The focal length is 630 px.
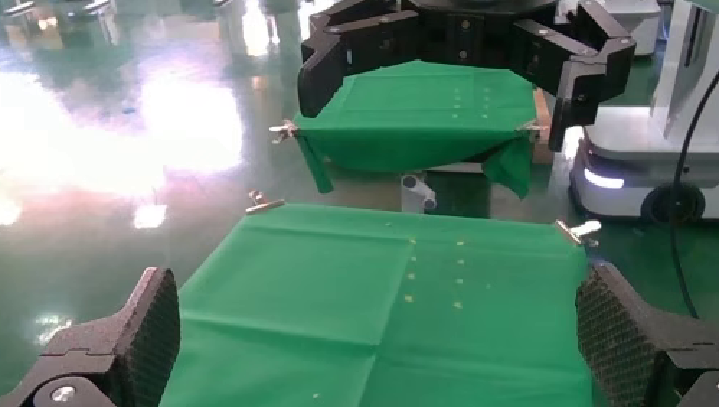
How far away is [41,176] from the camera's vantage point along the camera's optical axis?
2894 mm

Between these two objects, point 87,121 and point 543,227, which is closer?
point 543,227

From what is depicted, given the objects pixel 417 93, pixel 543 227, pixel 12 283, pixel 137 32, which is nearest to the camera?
pixel 543 227

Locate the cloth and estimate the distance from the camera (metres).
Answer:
[375,362], 0.797 metres

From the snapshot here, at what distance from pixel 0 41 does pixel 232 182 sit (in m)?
3.282

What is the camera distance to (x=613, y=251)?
216.7 cm

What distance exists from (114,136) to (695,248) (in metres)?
2.750

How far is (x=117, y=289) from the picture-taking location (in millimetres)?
2134

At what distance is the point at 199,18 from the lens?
5.512 metres

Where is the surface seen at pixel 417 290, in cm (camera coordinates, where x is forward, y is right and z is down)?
(92.9, 8.5, 13.1)

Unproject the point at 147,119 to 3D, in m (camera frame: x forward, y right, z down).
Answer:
(3.507, -1.185, -0.467)

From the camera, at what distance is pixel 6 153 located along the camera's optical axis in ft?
10.260

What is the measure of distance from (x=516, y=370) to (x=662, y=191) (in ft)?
5.478

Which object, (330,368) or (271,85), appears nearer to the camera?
(330,368)

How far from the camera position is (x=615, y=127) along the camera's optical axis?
7.488 feet

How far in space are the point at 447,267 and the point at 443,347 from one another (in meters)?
0.186

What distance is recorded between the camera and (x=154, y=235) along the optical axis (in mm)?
2439

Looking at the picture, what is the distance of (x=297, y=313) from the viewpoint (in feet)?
2.902
